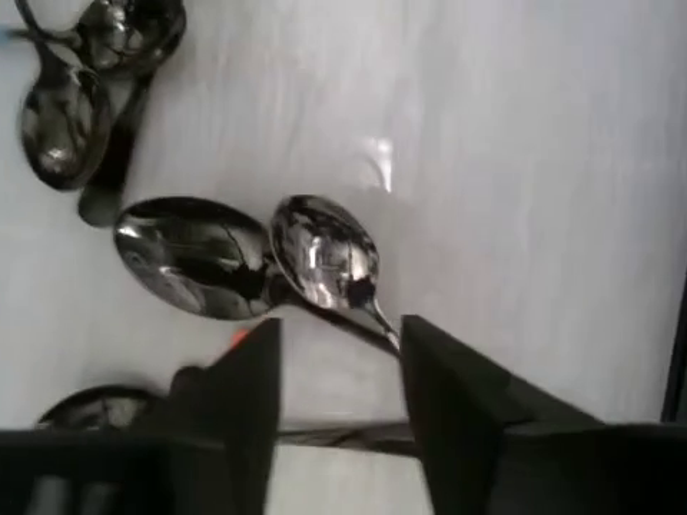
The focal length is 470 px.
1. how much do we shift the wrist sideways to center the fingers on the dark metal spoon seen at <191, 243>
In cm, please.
left 4.6
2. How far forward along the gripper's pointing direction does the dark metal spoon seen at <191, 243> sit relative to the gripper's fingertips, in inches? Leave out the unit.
2.6
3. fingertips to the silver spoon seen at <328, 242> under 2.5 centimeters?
Nope.
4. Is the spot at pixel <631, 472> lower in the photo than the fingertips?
Yep.
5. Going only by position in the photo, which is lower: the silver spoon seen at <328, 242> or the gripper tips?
The gripper tips.
